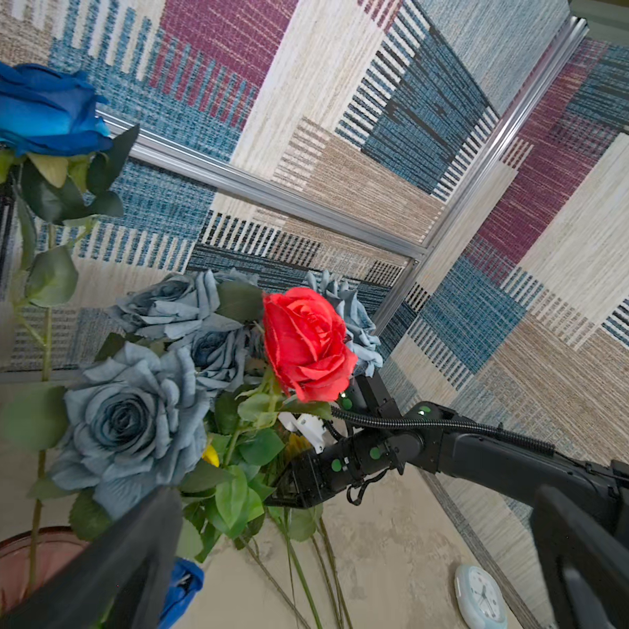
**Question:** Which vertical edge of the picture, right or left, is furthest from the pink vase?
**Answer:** right

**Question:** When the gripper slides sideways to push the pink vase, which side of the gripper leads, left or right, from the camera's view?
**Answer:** left

